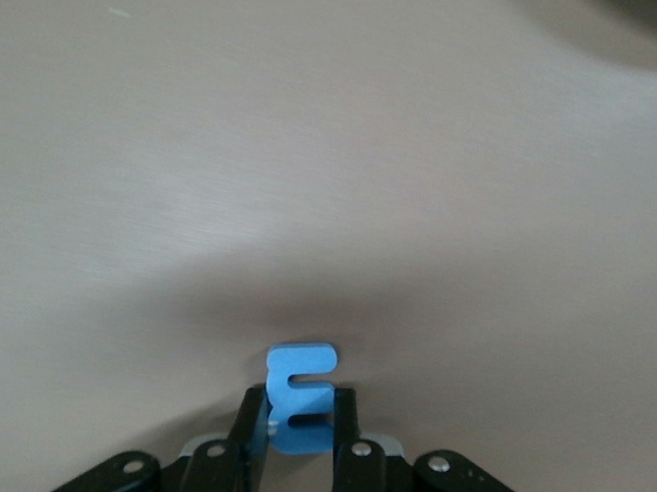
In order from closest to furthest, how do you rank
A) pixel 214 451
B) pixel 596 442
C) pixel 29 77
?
1. pixel 214 451
2. pixel 29 77
3. pixel 596 442

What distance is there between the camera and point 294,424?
0.505ft

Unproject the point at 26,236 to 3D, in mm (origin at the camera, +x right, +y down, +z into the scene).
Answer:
(-105, -3, 156)

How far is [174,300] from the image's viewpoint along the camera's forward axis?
0.161 m

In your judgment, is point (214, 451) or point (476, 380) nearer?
point (214, 451)

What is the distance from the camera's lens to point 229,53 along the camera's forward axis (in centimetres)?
16.7

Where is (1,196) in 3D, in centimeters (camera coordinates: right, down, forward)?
(-11.3, -1.7, 15.5)

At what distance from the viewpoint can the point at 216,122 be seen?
16.5cm

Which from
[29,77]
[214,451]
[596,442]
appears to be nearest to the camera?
[214,451]

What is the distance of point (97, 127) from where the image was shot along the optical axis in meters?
0.160

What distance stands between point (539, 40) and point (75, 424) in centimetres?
22.8

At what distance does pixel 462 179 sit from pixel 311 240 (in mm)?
64

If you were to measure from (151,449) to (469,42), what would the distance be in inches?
7.64

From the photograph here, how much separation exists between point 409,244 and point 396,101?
0.056 metres

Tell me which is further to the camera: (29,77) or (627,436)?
(627,436)

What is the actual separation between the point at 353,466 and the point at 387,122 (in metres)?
0.121

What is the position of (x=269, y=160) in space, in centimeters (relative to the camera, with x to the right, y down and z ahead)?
(-2.2, -3.2, 16.7)

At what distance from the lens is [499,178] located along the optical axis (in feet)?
0.585

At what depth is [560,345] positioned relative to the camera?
179 mm

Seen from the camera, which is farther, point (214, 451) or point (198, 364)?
point (198, 364)

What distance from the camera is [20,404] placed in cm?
15.4

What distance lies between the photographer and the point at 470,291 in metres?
0.175

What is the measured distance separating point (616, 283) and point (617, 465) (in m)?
0.073
